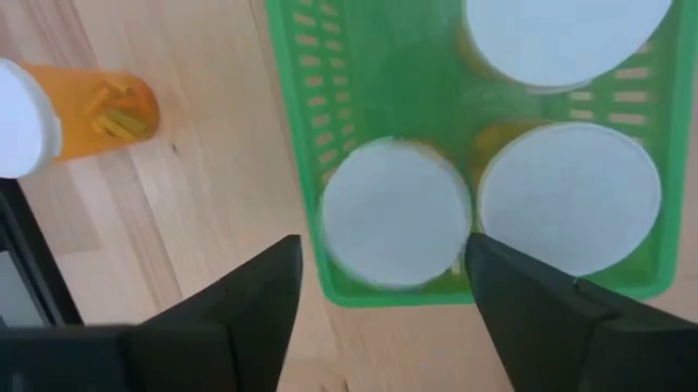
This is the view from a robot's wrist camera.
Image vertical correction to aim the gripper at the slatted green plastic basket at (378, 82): up
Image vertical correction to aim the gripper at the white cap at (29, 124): up
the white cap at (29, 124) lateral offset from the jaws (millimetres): 128 left
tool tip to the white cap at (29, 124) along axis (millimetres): 34
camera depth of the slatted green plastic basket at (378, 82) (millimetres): 162
